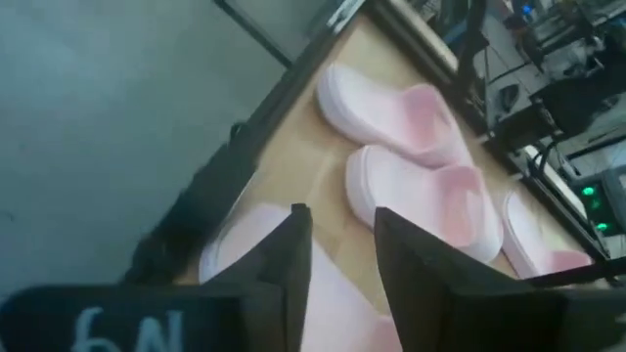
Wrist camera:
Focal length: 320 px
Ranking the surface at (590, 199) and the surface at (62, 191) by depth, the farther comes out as the surface at (590, 199).
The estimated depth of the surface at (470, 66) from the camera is 49.9 centimetres.
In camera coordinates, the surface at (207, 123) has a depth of 118.7 centimetres.
